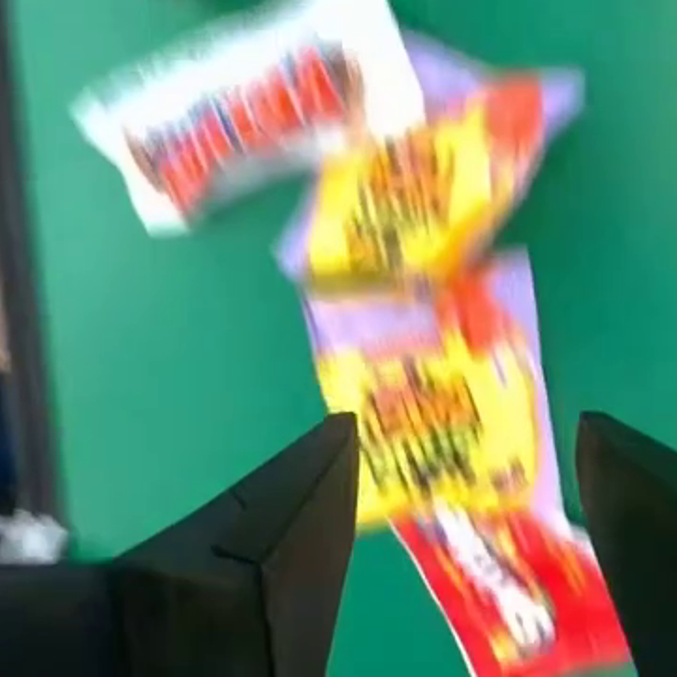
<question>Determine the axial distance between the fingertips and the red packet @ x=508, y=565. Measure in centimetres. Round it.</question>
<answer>About 6 centimetres.</answer>
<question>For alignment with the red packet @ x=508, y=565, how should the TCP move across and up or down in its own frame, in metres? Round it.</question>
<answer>Right: 0.02 metres; down: 0.08 metres.</answer>
